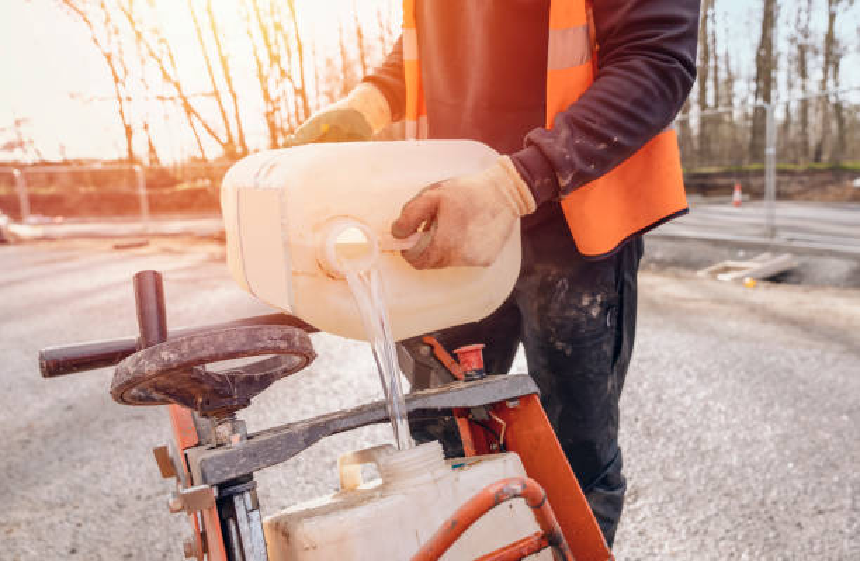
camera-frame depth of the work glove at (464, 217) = 4.4 ft
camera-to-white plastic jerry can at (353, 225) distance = 4.4 ft
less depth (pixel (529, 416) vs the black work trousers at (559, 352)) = Pixel (529, 416)
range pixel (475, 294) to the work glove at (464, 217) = 0.7 ft
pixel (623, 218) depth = 5.1 ft
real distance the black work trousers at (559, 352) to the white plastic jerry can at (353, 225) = 1.6 ft
